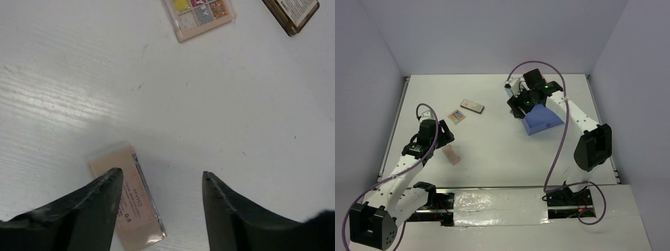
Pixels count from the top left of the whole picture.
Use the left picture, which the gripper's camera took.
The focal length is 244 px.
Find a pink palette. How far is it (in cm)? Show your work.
Position in the image: (128, 204)
Edges: (109, 152), (148, 245)
Span in pixels = √((148 − 109)² + (245 − 152)²) = 101 px
Actual span ≈ 10.6 cm
Distance from the camera = focal length × actual span / span in pixels = 244 × 10.6 / 101 = 25.6 cm
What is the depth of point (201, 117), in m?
0.268
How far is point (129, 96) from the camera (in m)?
0.243
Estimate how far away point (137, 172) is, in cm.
24.4
